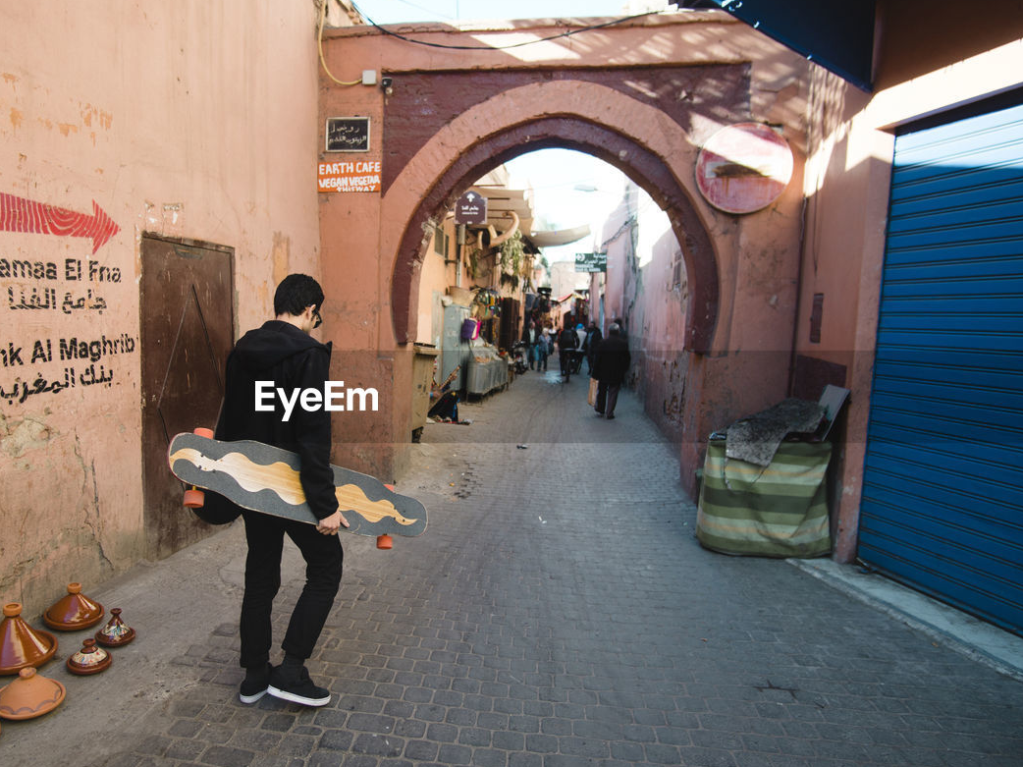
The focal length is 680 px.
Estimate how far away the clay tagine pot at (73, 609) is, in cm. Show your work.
Edge pixels: (80, 584), (45, 624)
Physical span ≈ 29.5 cm
Span in pixels = √((80 − 45)² + (624 − 584)²) = 53 px
Depth = focal length × physical span / span in pixels = 680 × 29.5 / 53 = 378.5 cm
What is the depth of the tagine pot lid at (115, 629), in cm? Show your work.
Edge pixels: (121, 608), (99, 643)
Physical span ≈ 21.9 cm
Span in pixels = √((121 − 99)² + (643 − 608)²) = 41 px
Depth = focal length × physical span / span in pixels = 680 × 21.9 / 41 = 363.2 cm
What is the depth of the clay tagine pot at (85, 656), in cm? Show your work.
Edge pixels: (95, 639), (68, 670)
Physical span ≈ 20.2 cm
Span in pixels = √((95 − 68)² + (670 − 639)²) = 41 px
Depth = focal length × physical span / span in pixels = 680 × 20.2 / 41 = 335.0 cm
